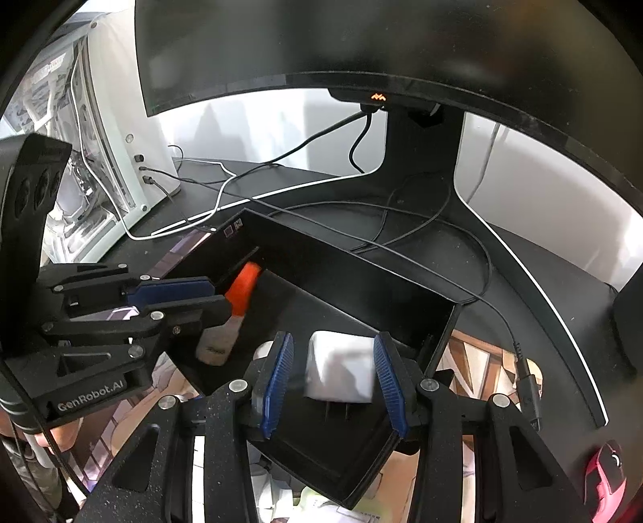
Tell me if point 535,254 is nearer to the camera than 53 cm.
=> yes
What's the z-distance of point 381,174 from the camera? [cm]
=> 29.7 cm
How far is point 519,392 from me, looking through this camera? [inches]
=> 5.7 in
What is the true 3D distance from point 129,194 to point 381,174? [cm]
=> 40.4 cm
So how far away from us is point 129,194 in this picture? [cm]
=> 28.8 cm
